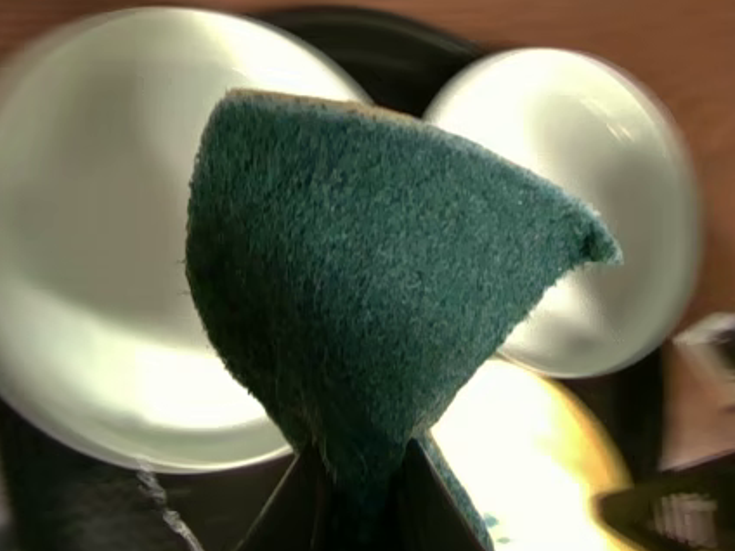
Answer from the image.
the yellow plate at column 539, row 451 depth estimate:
12.2 in
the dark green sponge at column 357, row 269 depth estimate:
3.3 in
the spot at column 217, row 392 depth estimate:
9.1 in
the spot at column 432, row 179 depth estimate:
3.3 in
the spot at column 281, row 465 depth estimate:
9.7 in
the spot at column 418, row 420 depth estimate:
3.4 in
